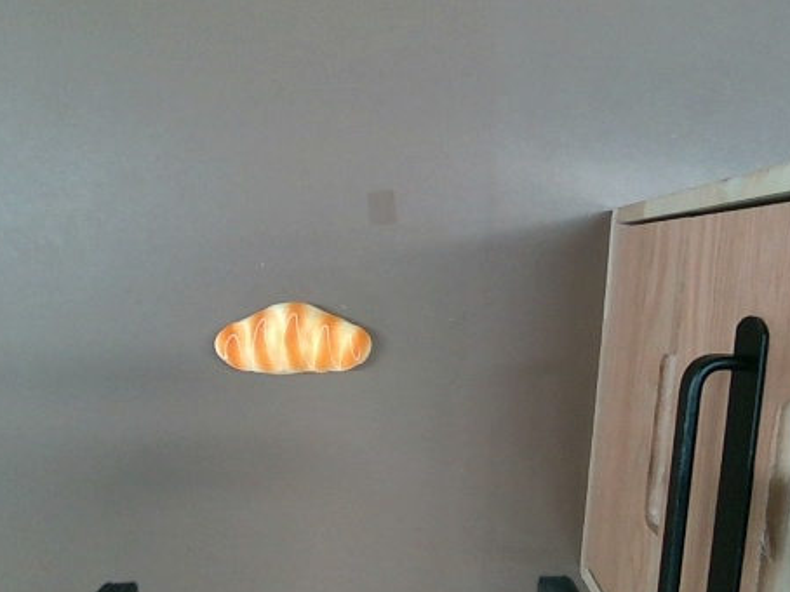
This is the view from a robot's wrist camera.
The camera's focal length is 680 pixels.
1. does the orange-striped croissant-shaped bread toy fall within 40 inches of gripper tips
(yes/no)
yes
